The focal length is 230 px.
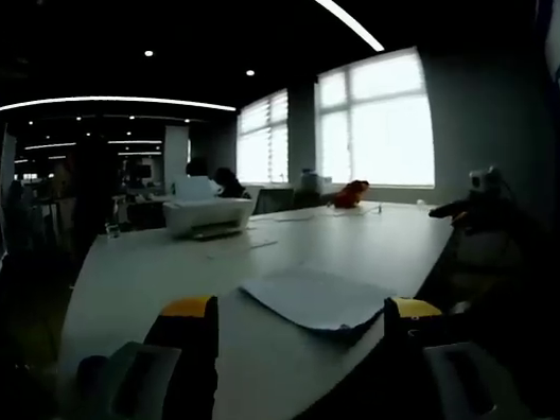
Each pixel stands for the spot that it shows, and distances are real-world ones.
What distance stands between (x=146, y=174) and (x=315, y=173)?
4.817 meters

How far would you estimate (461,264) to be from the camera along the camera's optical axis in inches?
72.49

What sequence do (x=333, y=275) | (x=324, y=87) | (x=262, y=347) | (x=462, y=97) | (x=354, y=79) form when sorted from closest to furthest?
(x=262, y=347) → (x=333, y=275) → (x=462, y=97) → (x=354, y=79) → (x=324, y=87)

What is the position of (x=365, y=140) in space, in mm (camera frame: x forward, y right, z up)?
(2650, 1101, 893)

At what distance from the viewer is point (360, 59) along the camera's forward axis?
241.8 centimetres

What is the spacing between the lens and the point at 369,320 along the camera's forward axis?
33.9 centimetres

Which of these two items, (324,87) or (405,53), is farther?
(324,87)

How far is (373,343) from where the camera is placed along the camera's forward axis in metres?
0.277

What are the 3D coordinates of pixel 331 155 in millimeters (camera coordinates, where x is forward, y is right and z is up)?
(3097, 738, 784)

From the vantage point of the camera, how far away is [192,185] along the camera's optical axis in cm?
121.4

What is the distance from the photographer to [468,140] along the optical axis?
162.2 cm

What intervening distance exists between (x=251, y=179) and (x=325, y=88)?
2309 millimetres

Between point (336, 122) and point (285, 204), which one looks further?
point (336, 122)

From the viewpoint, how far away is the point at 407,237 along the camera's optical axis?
845mm

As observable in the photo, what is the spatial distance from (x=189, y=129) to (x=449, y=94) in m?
6.317

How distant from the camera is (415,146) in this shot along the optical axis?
2161mm

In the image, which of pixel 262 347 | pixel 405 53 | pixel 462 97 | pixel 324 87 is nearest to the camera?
pixel 262 347

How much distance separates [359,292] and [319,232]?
58.5 cm

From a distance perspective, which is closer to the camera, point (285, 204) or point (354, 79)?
point (285, 204)

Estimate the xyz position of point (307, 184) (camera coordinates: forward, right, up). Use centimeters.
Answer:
(281.8, 34.3, 32.9)

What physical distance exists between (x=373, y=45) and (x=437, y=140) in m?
1.308

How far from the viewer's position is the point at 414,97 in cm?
203.7

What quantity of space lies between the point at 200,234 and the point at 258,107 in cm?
393.6
